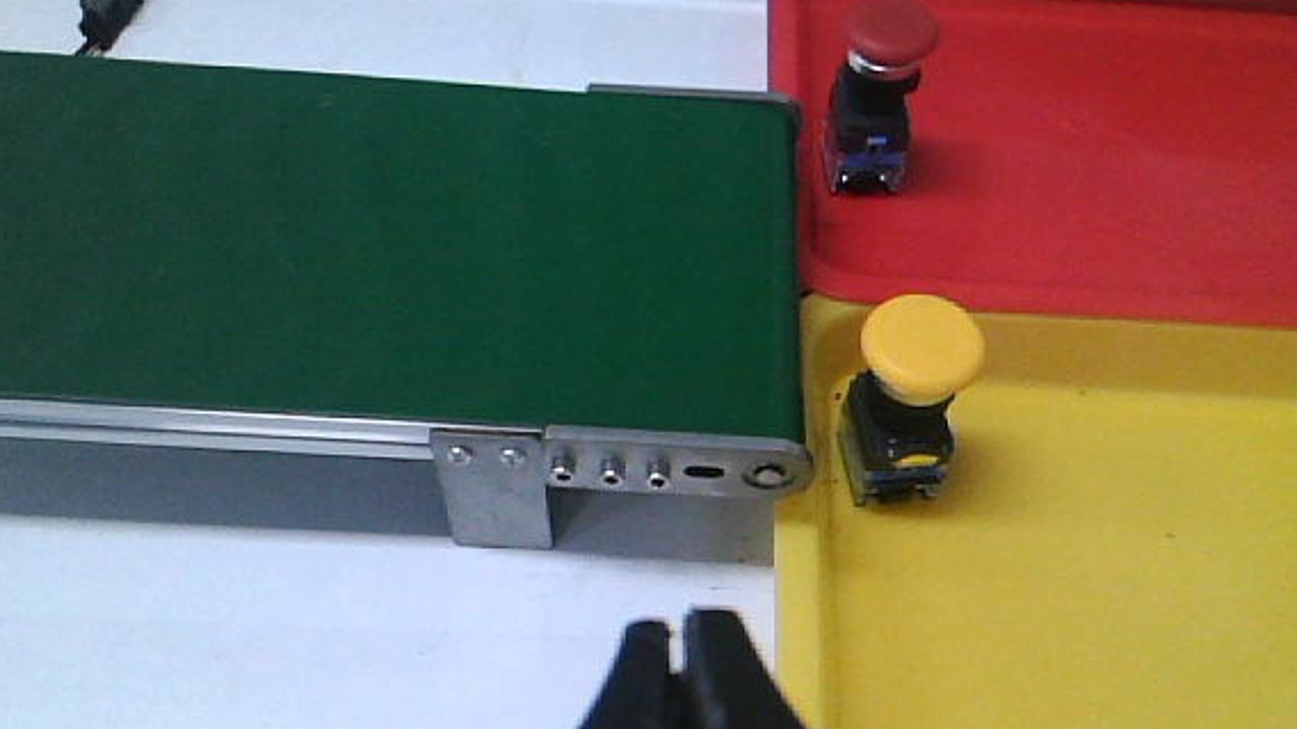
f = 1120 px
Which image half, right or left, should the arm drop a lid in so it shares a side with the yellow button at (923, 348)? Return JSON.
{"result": "right"}

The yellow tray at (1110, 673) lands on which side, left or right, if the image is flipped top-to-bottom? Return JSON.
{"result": "right"}

